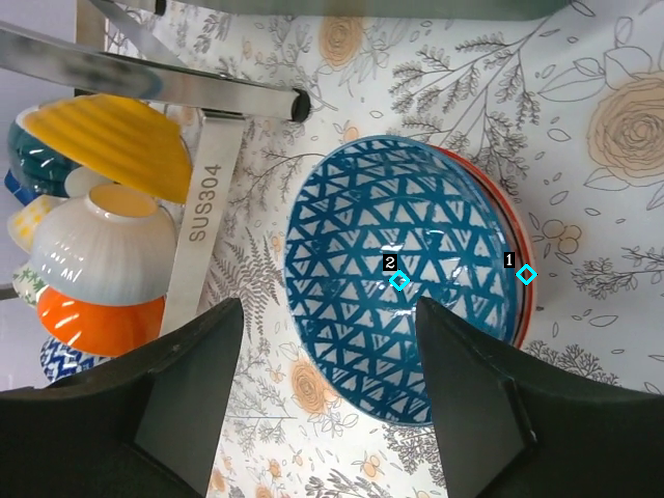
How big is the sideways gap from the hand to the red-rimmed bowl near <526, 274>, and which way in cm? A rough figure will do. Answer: right by 7
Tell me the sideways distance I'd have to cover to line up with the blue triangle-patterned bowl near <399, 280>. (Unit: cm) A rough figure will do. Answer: right by 4
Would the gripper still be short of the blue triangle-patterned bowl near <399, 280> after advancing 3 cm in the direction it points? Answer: Yes
